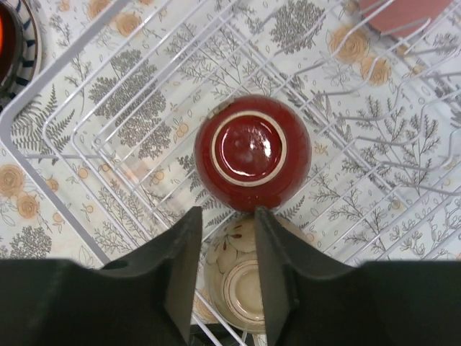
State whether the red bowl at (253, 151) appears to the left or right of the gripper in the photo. right
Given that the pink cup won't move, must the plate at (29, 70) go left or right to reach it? right
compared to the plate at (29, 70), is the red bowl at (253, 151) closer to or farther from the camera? closer
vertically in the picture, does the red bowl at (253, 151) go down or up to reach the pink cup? up
